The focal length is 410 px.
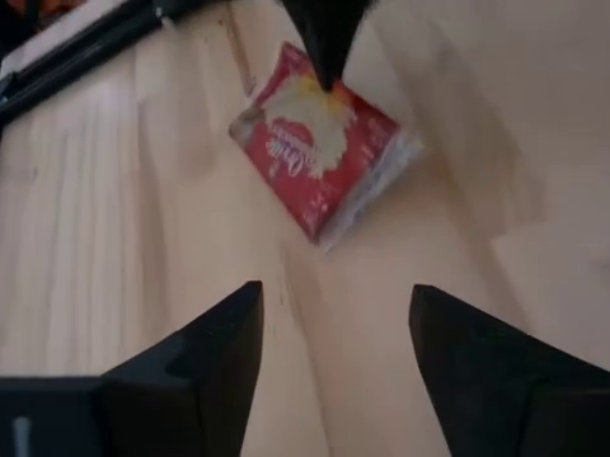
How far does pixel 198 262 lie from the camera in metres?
0.35

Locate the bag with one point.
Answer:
[323,140]

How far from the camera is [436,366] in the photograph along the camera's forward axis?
89mm

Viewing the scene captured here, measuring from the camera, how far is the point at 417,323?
99 millimetres

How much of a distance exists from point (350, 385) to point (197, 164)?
25.3 cm

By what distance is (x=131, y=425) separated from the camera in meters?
0.04

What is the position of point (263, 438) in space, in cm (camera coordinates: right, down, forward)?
(-2.7, 13.8, 26.8)

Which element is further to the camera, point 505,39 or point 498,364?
point 505,39

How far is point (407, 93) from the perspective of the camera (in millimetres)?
333

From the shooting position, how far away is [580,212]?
24.6 centimetres

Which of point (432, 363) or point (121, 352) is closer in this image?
point (432, 363)

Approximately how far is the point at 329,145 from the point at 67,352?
29.8cm

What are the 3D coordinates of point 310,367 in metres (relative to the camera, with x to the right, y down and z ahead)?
(0.004, 0.093, 0.275)

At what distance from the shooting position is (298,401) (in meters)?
0.27

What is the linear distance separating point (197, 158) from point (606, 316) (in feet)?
1.14

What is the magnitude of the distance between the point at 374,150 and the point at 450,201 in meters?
0.06

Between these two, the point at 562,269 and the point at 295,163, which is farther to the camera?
the point at 295,163

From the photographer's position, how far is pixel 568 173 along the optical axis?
0.26 meters
